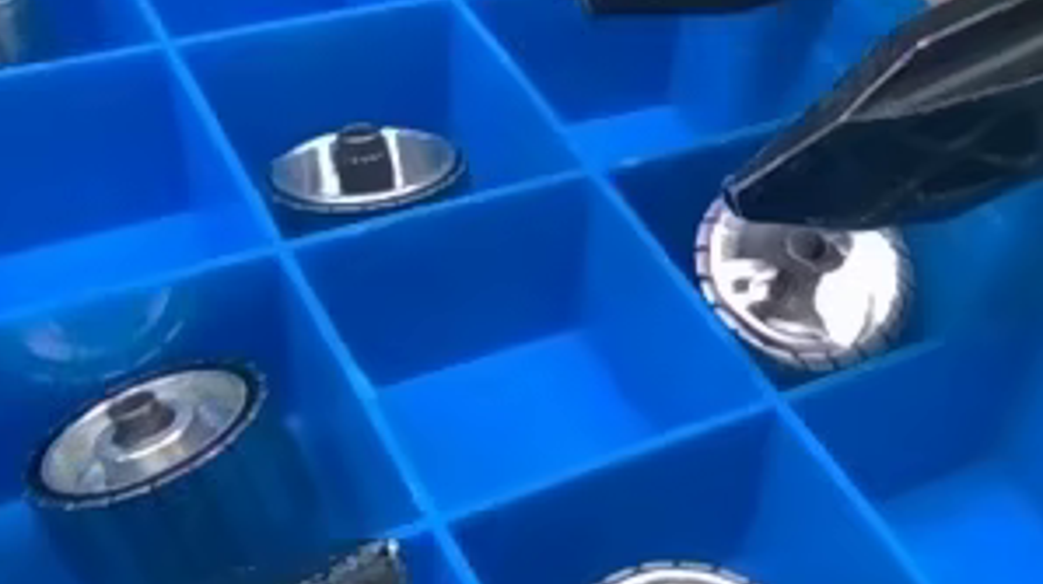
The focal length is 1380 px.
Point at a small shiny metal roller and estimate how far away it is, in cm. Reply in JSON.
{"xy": [803, 285], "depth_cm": 23.2}
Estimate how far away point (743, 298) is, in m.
0.230
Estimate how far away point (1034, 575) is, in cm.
22.6
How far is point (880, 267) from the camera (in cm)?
23.7
